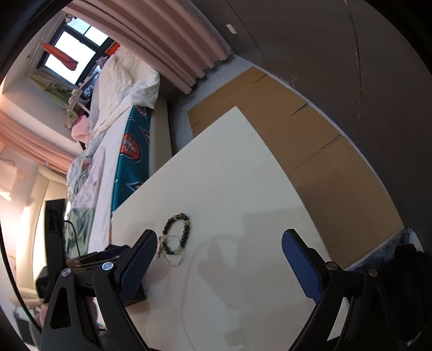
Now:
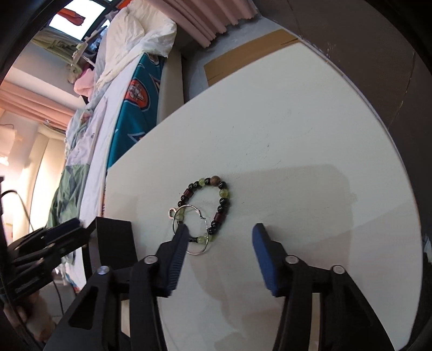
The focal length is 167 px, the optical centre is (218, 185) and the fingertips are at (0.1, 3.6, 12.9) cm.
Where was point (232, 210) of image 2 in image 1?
[191, 232]
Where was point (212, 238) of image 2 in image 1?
[183, 251]
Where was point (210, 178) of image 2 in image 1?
[179, 214]
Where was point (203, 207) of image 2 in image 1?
[177, 234]
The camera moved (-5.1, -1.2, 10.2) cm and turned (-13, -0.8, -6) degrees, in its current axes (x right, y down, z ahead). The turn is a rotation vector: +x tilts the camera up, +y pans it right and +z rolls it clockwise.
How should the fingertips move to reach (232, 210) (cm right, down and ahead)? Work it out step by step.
In image 1: (191, 232)
Lens distortion: small
Without the rotation = (191, 232) rotated by (13, 0.8, 6) degrees = (192, 190)
Parallax in x = 192 - 232 = -40 px
Pixels from centre = 192 - 218 = -26 px
Depth = (focal length * move right - pixels from centre * move ahead) / parallax = (167 * (-5.1) - (-26) * 10.2) / (-40) = (-851.7 - (-265.2)) / (-40) = -586.5 / (-40) = 14.7 cm
Right of the camera = (x - centre x) * depth / focal length = (232 - 218) * 14.7 / 167 = 1.2 cm
Down from the camera = (y - centre y) * depth / focal length = (210 - 185) * 14.7 / 167 = 2.2 cm
From the fingertips = (right, down, depth) - fingertips = (1.2, 2.2, 14.7) - (0.1, 3.6, 12.9) = (1.1, -1.4, 1.8) cm
Between the fingers? no
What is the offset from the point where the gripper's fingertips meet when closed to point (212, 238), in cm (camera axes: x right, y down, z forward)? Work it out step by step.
In image 1: (183, 251)
Lens distortion: too large to triangulate
Estimated depth: about 14.6 cm
Right of the camera: about -0.5 cm
Down from the camera: about 4.8 cm
From the fingertips = (right, down, depth) - fingertips = (-0.5, 4.8, 14.6) - (0.1, 3.6, 12.9) = (-0.6, 1.2, 1.7) cm
Between the fingers? maybe
